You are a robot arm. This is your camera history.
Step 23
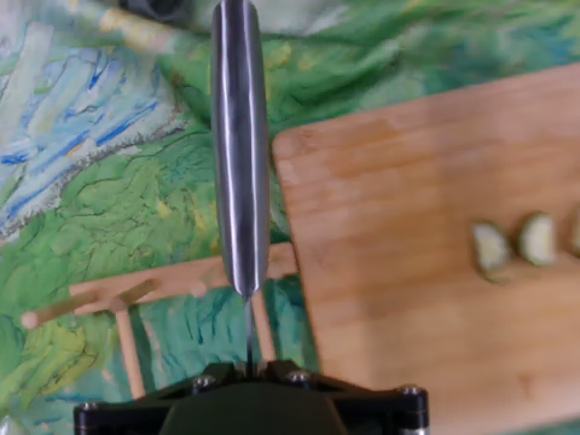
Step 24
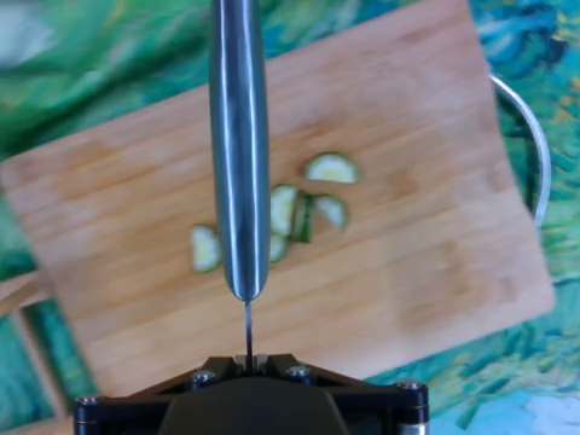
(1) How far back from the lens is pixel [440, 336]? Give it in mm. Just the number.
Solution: 411
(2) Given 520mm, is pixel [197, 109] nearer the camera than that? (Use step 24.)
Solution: Yes
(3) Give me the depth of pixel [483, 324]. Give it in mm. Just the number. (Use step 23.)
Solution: 378
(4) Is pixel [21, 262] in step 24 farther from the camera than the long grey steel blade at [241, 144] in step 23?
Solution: Yes
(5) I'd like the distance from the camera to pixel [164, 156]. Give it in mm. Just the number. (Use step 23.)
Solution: 380
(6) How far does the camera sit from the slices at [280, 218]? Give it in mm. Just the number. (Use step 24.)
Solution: 374
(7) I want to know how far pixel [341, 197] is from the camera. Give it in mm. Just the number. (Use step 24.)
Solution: 385
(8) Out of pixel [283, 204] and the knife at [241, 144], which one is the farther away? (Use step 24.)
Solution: pixel [283, 204]
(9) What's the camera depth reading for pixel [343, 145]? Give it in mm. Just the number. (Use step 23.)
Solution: 369
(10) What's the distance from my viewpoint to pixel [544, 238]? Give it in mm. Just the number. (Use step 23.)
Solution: 367
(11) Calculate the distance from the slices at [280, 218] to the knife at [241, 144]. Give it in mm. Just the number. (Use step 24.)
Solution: 223
